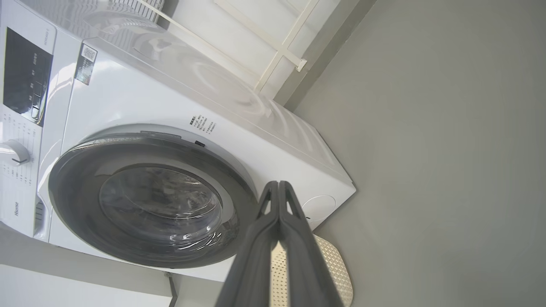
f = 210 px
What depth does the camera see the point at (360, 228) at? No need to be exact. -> 20 inches
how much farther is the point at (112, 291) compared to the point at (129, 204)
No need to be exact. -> 33 inches
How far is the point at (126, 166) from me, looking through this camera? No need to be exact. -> 16 inches
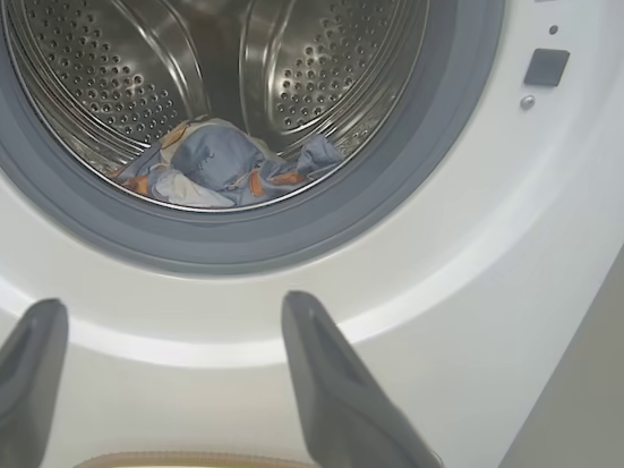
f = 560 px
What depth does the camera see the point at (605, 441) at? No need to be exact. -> 28 inches
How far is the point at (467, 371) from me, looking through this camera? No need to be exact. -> 18 inches
